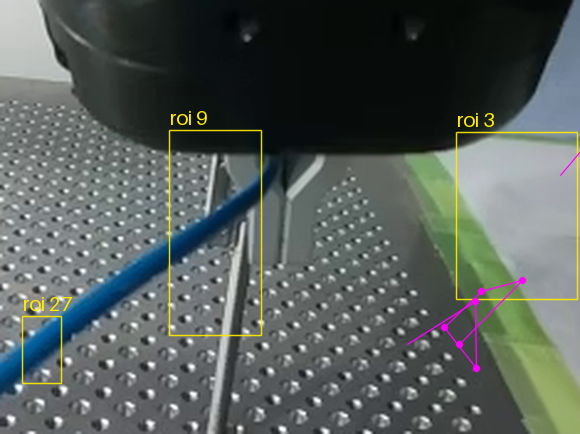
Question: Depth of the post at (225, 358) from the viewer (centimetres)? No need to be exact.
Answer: 30 centimetres

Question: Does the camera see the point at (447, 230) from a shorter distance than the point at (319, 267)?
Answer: No

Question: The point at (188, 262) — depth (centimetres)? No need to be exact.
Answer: 46 centimetres

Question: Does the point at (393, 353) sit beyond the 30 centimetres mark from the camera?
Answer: Yes

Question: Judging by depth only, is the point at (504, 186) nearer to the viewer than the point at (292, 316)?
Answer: No

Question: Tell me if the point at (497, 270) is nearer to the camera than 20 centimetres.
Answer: No

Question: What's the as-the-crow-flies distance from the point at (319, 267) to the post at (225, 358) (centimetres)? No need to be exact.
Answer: 18 centimetres

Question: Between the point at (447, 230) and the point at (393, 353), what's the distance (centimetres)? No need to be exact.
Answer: 17 centimetres

